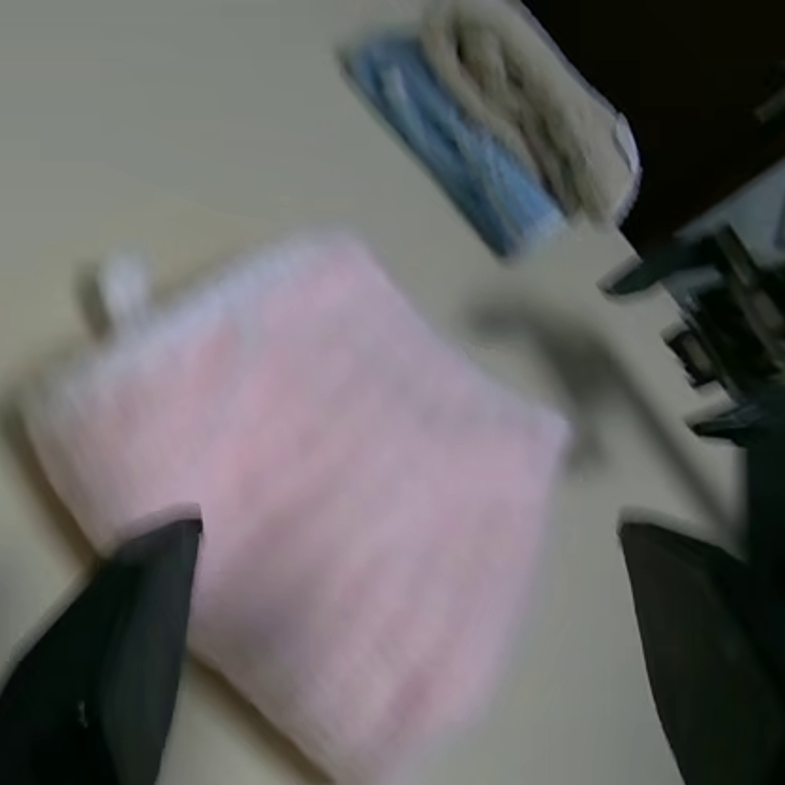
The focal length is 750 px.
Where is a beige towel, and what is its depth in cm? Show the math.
Position in the image: (500, 66)
Opposite edges: (500, 137), (573, 70)
Apparent size = √((573 − 500)² + (137 − 70)²) = 99 px
Real size ≈ 6.0 cm
Depth = focal length × real size / apparent size = 750 × 6.0 / 99 = 45.5 cm
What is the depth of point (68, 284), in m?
0.221
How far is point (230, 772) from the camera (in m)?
0.185
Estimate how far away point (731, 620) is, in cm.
8.9
